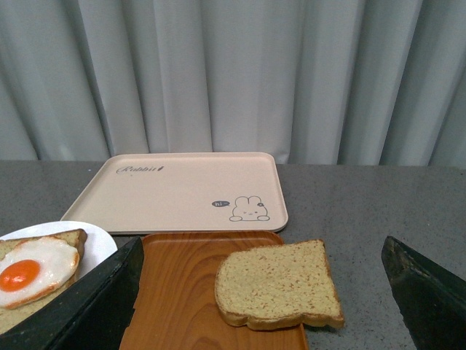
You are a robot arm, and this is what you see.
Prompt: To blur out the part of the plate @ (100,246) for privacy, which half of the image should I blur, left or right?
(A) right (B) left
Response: B

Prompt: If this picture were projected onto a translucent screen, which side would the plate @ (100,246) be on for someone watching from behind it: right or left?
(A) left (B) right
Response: B

